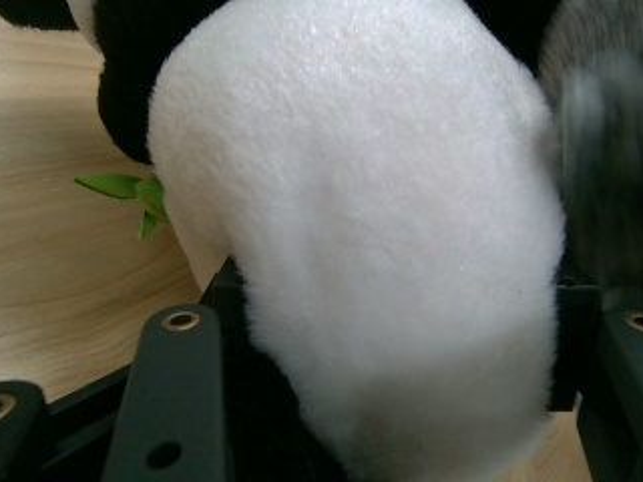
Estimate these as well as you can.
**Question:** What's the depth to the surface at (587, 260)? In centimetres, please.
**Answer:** about 9.4 centimetres

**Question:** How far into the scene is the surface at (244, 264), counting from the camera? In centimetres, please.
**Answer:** about 8.0 centimetres

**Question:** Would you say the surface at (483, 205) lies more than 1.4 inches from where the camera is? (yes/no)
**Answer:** yes

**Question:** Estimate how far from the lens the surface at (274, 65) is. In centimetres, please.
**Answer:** about 7.3 centimetres

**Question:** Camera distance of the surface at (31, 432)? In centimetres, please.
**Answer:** about 5.5 centimetres

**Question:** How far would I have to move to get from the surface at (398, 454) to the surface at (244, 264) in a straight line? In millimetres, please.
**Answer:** about 44 millimetres

